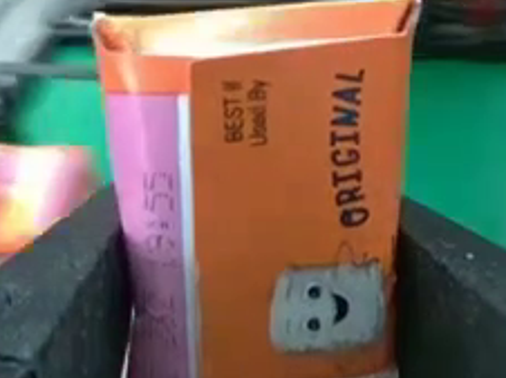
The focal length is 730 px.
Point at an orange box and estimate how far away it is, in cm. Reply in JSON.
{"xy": [272, 240], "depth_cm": 8.5}
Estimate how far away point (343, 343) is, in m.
0.088
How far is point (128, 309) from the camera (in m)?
0.097
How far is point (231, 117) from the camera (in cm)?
8.3
